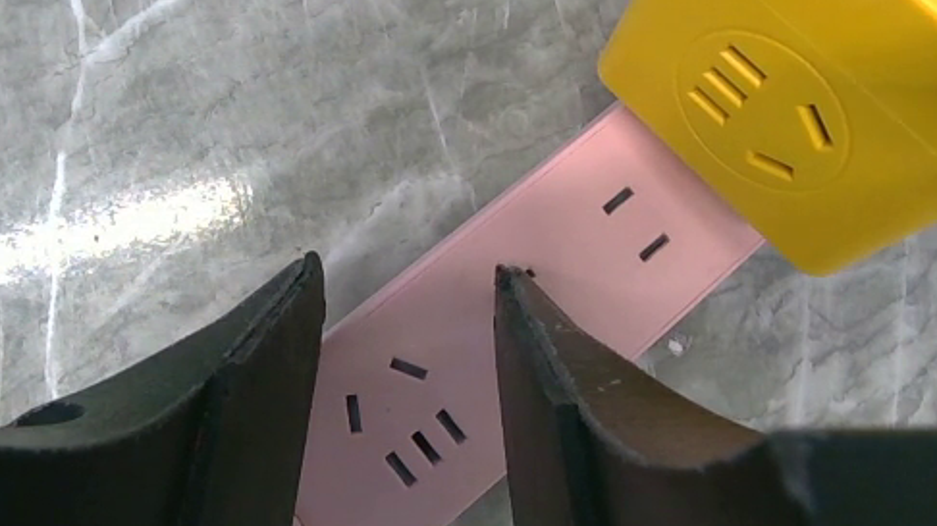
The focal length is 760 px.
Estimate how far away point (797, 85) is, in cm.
10.9
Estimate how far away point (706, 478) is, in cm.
4.3
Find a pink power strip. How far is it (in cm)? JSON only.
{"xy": [594, 264], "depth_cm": 15.7}
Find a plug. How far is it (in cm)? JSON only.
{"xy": [864, 12], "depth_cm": 9.5}
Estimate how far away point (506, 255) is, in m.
0.155
